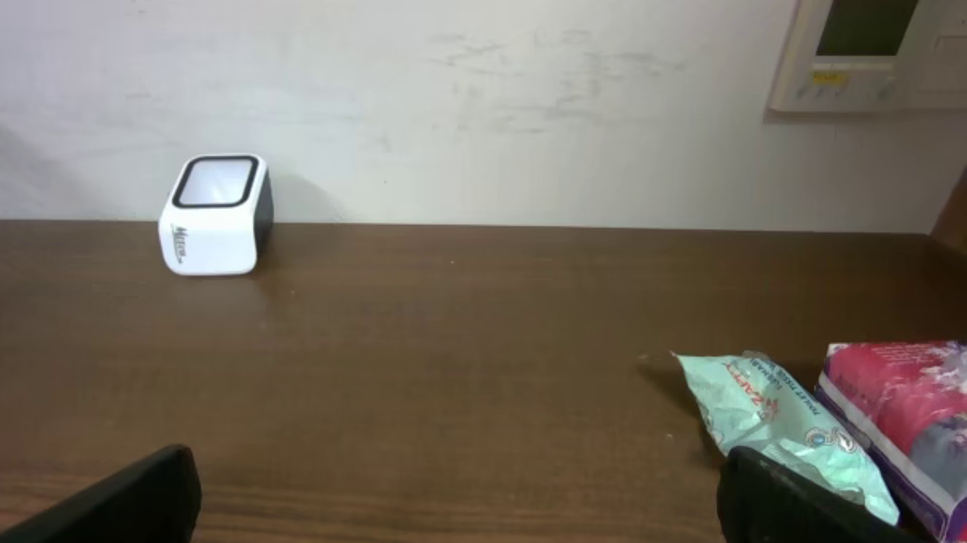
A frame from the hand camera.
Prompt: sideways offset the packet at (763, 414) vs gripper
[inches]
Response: right by 7.1

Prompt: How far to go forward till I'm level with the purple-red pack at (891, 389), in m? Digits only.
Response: 0.174

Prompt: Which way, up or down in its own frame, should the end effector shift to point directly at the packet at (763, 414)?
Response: down

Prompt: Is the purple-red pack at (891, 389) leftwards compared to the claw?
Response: No

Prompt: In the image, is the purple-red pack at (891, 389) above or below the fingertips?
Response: Above

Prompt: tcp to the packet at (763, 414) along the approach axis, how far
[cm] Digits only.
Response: 16.9

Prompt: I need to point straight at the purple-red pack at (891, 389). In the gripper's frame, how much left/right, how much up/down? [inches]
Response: right by 9.9; down by 4.2

